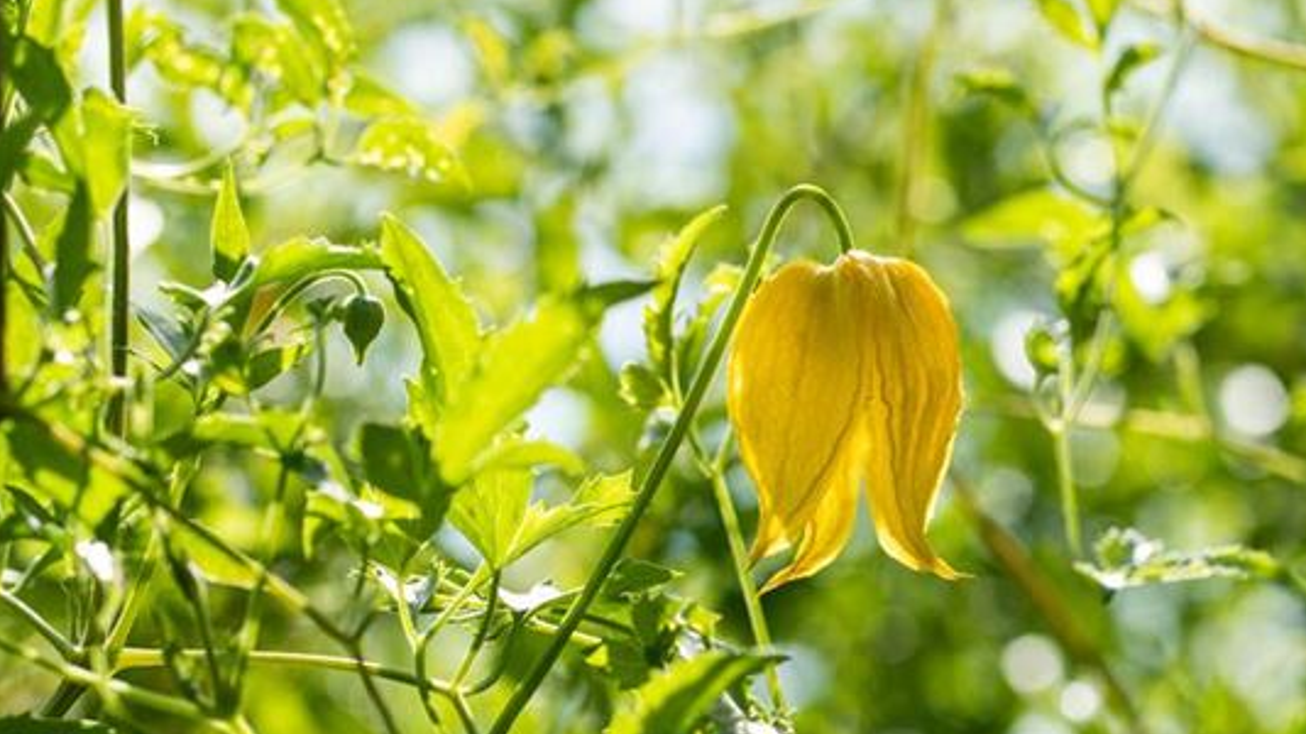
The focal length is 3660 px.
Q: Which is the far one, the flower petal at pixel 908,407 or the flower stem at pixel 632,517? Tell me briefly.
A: It's the flower petal.
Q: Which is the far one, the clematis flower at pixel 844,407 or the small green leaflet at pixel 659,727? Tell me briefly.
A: It's the clematis flower.
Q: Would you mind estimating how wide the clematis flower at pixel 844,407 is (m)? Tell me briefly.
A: Around 0.028 meters across.
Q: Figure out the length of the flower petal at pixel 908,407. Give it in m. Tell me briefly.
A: 0.037 meters or so.
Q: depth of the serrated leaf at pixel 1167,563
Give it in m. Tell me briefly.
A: The depth is 0.466 meters.
